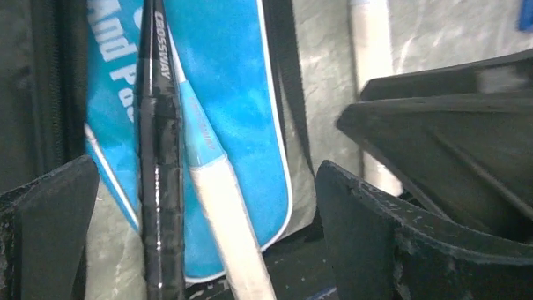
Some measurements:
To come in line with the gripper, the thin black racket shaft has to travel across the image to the right.
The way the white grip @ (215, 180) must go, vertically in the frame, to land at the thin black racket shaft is up.
